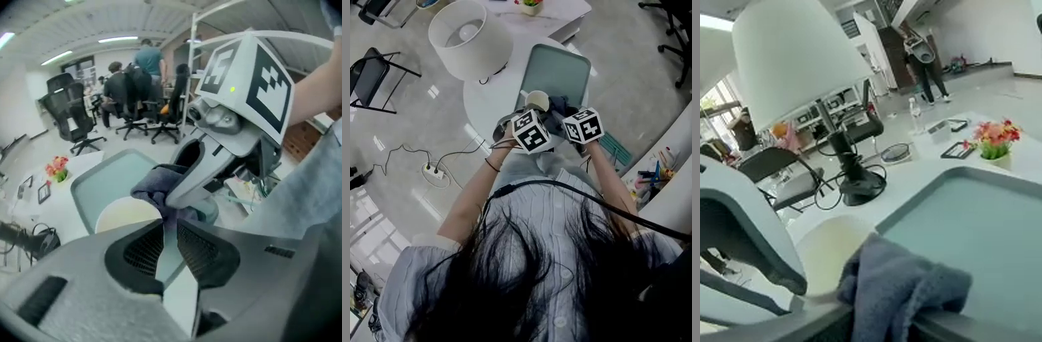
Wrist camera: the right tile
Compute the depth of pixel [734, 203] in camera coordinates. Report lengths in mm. I'd estimate 99 mm.
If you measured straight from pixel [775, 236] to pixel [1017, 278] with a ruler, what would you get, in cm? It's about 20.9 cm.
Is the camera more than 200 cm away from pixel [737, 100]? Yes
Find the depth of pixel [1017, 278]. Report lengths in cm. The camera is 13.3 cm from pixel [1017, 278].
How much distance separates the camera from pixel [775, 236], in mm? It's roughly 103 mm from the lens.
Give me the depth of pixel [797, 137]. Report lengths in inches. 146.1 in, roughly.
